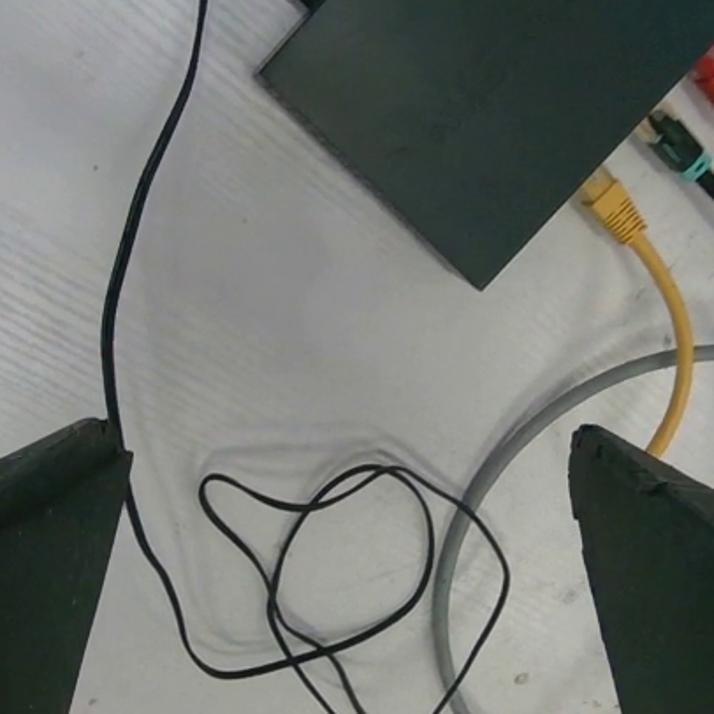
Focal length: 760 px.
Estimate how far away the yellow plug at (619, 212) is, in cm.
28.3
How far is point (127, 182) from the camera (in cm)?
24.4
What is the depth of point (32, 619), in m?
0.109
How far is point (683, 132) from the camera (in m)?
0.257
